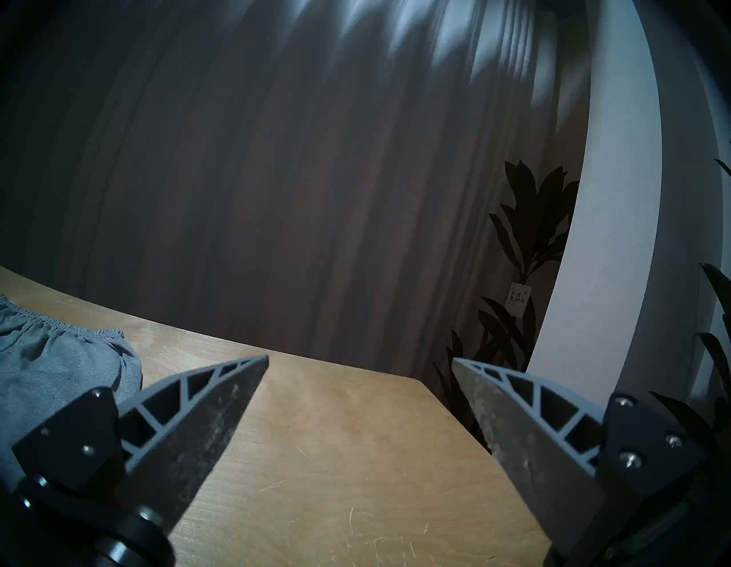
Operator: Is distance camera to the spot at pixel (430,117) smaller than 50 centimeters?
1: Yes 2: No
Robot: 2
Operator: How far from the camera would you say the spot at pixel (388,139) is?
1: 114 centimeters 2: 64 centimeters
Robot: 1
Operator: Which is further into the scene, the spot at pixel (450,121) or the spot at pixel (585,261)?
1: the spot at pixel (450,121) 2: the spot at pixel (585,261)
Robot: 1
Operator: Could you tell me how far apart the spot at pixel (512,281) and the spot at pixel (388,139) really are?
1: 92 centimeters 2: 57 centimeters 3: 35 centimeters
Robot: 1
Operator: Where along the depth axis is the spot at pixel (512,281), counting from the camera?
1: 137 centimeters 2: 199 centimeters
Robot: 1
